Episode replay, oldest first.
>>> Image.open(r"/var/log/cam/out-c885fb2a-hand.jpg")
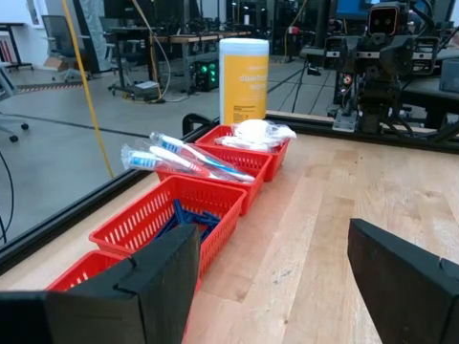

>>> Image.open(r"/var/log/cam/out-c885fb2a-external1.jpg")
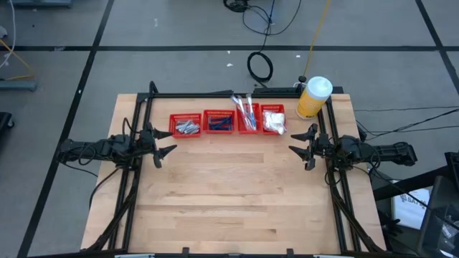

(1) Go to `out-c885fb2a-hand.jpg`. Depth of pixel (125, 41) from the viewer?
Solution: 4.49 meters.
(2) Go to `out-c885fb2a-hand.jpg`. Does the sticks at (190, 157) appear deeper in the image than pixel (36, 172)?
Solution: No.
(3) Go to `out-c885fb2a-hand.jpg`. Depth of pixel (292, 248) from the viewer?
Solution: 0.38 meters.
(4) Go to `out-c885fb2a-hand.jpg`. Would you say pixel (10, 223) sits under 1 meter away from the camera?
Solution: No.
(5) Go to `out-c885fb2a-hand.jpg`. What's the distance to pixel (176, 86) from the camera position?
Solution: 5.05 meters.
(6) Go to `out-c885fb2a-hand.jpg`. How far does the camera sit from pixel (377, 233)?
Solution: 0.09 meters.
